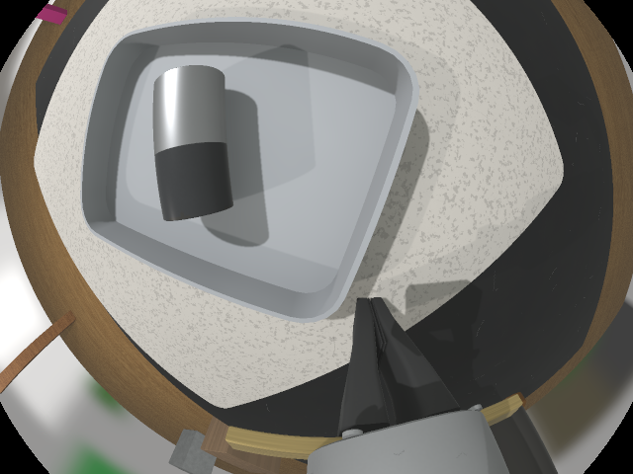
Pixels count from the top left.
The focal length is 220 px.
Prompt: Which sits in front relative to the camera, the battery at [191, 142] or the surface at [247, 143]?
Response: battery at [191, 142]

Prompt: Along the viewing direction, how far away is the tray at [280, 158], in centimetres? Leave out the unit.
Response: 10

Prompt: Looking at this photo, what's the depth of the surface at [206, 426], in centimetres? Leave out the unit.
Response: 152

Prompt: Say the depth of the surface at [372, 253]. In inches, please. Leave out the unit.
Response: 4

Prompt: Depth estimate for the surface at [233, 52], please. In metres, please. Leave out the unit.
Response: 0.08

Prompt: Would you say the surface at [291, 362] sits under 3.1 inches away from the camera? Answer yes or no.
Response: no

